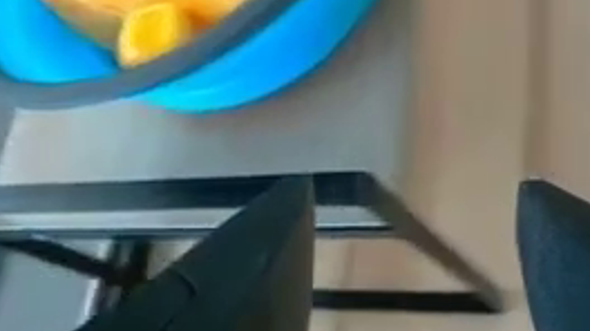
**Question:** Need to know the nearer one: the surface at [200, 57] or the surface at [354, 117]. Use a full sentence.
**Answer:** The surface at [200, 57] and the surface at [354, 117] differ in depth, and the closer of them is the surface at [200, 57].

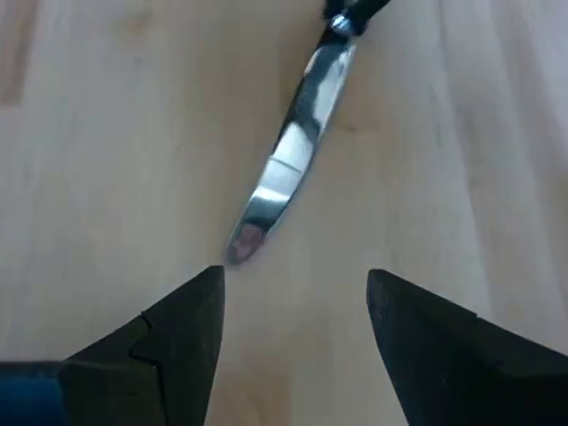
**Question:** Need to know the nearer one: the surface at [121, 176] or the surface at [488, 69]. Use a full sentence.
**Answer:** The surface at [121, 176] and the surface at [488, 69] differ in depth, and the closer of them is the surface at [121, 176].

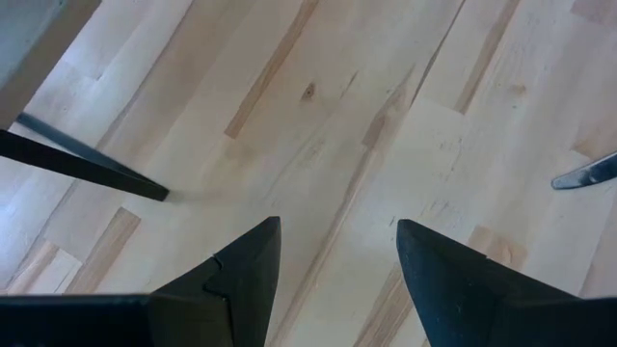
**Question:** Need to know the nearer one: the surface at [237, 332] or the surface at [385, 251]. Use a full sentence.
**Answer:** The surface at [237, 332] and the surface at [385, 251] differ in depth, and the closer of them is the surface at [237, 332].

